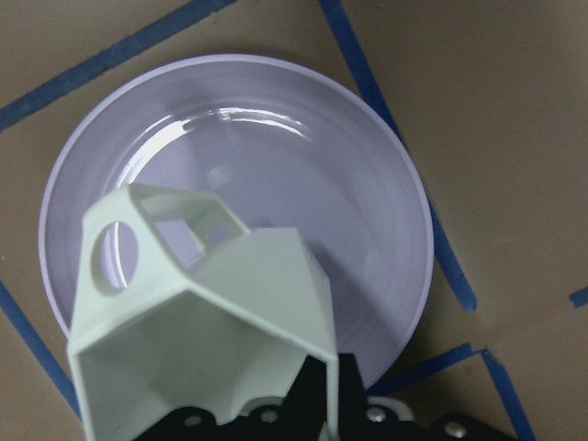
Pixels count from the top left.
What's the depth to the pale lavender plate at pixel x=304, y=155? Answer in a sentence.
The pale lavender plate at pixel x=304, y=155 lies at roughly 0.224 m from the camera.
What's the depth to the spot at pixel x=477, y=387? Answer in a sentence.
The spot at pixel x=477, y=387 lies at roughly 0.261 m from the camera.
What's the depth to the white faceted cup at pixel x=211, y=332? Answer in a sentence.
The white faceted cup at pixel x=211, y=332 lies at roughly 0.207 m from the camera.
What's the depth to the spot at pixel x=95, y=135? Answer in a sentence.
The spot at pixel x=95, y=135 lies at roughly 0.207 m from the camera.
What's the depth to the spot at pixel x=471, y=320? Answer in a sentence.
The spot at pixel x=471, y=320 lies at roughly 0.251 m from the camera.
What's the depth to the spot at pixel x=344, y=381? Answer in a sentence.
The spot at pixel x=344, y=381 lies at roughly 0.134 m from the camera.
